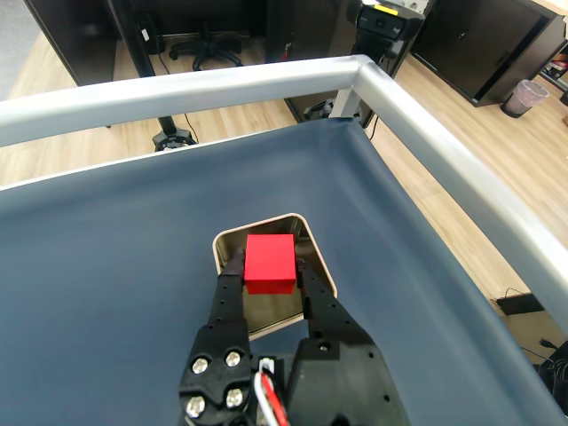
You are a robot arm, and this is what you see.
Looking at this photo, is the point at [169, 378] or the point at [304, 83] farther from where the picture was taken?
The point at [304, 83]

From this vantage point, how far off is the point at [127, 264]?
Roughly 212 mm

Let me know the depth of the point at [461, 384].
Roughly 188 mm

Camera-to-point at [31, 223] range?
Roughly 215 mm

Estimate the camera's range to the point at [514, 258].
Roughly 192 mm

